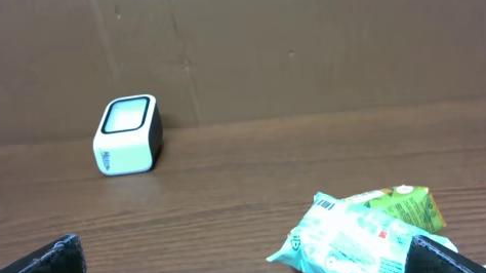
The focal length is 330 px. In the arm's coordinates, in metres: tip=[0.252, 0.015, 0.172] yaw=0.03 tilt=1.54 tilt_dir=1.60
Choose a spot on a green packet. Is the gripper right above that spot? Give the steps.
Green packet: pixel (406, 202)
Spot straight below the gripper: below the picture
Gap right in the picture ≈ 0.126 m
Gap up in the picture ≈ 0.165 m
Picture right, in the arm's axes = (cos(yaw), sin(yaw)) = (cos(0.03), sin(0.03)) = (1.000, 0.030)
Picture up, in the arm's axes = (-sin(yaw), cos(yaw)) = (-0.030, 1.000)
Move = gap right × picture right + gap up × picture up = 0.126 × (1.000, 0.030) + 0.165 × (-0.030, 1.000) = (0.121, 0.169) m
Goal = tip + move = (0.252, 0.015) + (0.121, 0.169) = (0.373, 0.184) m
Length of the move = √(0.121² + 0.169²) = 0.208 m
Lined up (within 0.02 m)? 0.208 ≥ 0.02, so no
